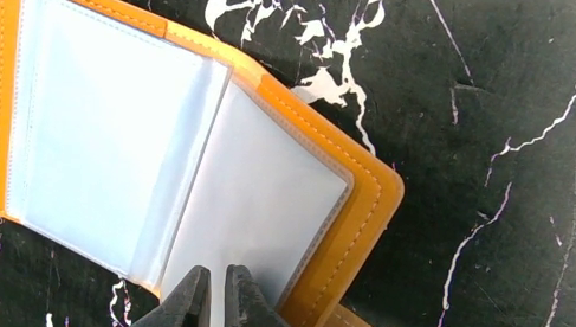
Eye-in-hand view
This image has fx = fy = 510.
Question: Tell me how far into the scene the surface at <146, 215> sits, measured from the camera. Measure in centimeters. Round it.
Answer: 19 centimeters

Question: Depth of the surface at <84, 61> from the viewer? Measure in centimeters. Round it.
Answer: 18 centimeters

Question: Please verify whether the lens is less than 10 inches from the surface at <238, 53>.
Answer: Yes

